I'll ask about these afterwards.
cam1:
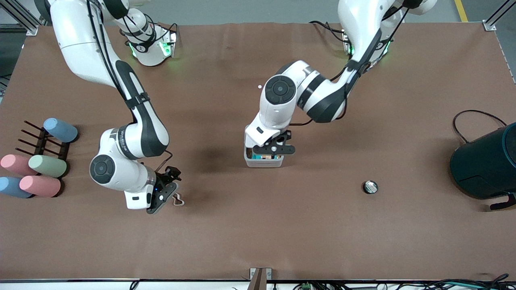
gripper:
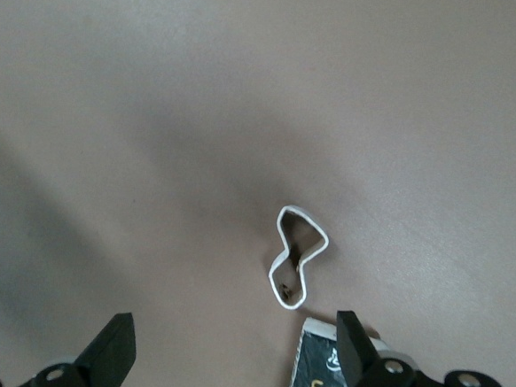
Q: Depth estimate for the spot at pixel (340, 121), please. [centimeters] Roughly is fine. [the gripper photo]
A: The depth is 22 centimeters.
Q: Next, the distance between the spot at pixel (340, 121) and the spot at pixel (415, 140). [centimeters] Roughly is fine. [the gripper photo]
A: Roughly 5 centimeters.
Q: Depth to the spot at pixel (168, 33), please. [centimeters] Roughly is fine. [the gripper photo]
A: That's 24 centimeters.
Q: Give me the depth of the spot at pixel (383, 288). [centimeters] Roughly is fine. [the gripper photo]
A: Depth: 22 centimeters.
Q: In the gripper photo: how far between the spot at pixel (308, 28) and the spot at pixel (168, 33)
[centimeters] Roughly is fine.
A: About 10 centimeters.
